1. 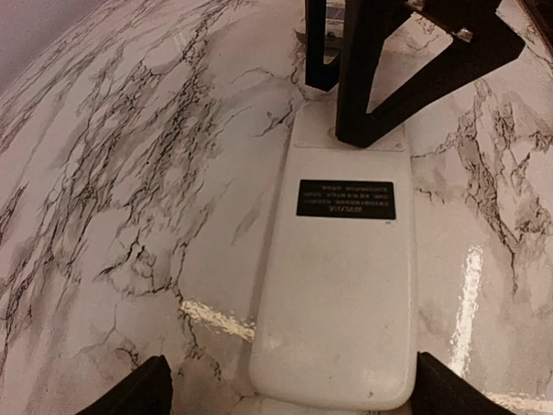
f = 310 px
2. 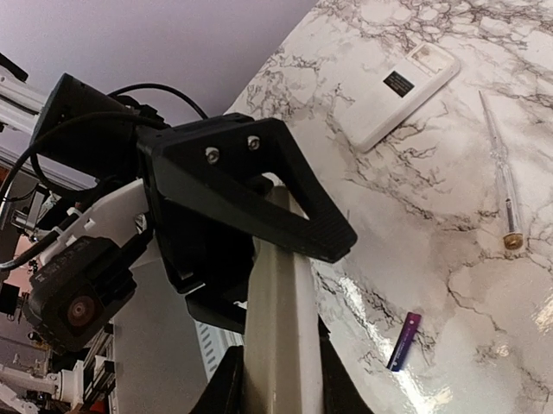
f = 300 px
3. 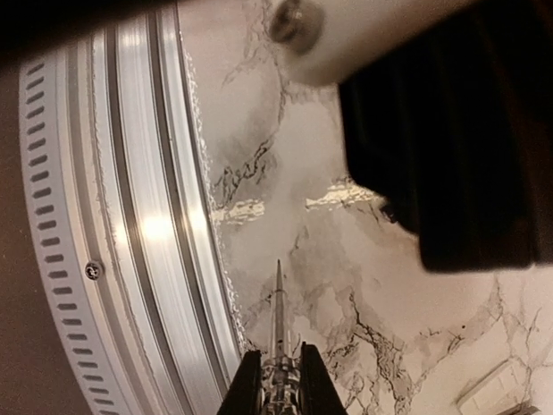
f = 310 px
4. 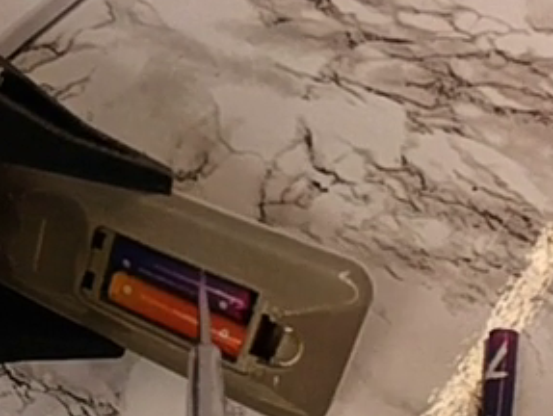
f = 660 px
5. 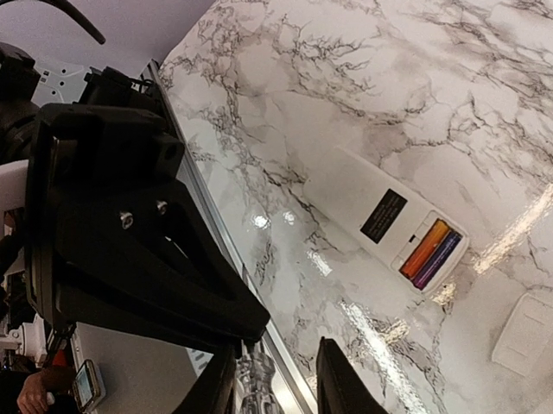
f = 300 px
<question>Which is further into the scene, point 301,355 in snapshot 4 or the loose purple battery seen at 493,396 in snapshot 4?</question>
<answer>The loose purple battery seen at 493,396 in snapshot 4</answer>
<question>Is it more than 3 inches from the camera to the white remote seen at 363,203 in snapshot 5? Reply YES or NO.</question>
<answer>YES</answer>
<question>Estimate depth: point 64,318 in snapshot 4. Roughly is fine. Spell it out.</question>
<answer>Eight inches</answer>
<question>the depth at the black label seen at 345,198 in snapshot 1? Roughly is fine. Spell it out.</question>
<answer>Four inches</answer>
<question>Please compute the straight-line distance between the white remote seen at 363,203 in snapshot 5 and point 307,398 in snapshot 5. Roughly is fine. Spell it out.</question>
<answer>Seven inches</answer>
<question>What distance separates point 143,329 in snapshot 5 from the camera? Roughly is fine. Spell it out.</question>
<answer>Four inches</answer>
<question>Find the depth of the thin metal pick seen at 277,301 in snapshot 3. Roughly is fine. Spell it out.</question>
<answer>Six inches</answer>
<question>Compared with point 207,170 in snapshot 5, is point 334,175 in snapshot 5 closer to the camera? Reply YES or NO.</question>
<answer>YES</answer>
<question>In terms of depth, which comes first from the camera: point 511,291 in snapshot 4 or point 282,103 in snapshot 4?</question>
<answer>Point 511,291 in snapshot 4</answer>
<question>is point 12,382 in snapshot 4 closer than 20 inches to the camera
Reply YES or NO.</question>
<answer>YES</answer>
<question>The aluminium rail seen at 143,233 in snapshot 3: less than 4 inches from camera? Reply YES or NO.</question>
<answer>NO</answer>
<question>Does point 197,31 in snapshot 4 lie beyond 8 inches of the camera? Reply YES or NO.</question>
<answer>YES</answer>
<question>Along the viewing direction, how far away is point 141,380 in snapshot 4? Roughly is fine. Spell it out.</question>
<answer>Nine inches</answer>
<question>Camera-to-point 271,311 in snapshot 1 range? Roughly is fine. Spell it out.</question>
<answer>Four inches</answer>
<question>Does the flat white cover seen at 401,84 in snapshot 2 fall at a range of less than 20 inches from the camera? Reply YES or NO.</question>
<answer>YES</answer>
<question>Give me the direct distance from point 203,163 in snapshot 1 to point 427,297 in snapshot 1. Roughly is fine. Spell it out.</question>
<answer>Five inches</answer>
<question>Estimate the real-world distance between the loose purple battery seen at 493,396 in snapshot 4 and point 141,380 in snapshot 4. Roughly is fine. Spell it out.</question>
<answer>Five inches</answer>
